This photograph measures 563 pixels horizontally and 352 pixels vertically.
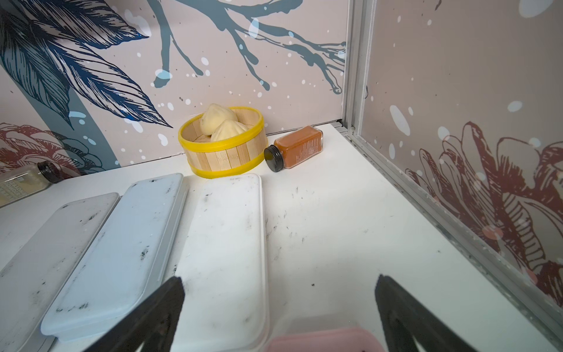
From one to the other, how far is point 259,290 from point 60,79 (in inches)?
20.30

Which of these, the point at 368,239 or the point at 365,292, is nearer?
the point at 365,292

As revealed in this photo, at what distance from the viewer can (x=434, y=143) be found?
0.302 m

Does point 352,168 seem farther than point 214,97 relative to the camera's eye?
No

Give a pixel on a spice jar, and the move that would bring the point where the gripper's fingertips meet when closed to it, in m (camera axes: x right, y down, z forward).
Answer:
(296, 145), offset (0.029, -0.095, 0.242)

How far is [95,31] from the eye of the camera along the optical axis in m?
0.350

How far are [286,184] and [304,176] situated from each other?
3.5cm

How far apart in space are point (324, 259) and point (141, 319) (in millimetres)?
183

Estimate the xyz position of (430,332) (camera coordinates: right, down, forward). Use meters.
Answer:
(0.048, 0.048, 0.063)

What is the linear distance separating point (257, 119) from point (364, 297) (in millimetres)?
336

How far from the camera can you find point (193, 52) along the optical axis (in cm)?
39.4

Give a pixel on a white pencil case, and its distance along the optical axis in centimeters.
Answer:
(225, 244), 21.2 centimeters

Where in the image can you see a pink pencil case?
(323, 341)

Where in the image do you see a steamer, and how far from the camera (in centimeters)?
(225, 159), 33.6 centimeters

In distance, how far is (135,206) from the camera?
0.913 feet

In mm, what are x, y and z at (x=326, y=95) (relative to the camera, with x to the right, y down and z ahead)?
(116, -181, 485)

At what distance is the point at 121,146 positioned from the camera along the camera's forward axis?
45.0cm

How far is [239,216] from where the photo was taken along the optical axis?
239mm

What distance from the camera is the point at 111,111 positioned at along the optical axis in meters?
0.415

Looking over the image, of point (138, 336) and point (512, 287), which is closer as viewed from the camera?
point (138, 336)

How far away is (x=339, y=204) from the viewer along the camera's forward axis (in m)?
0.276
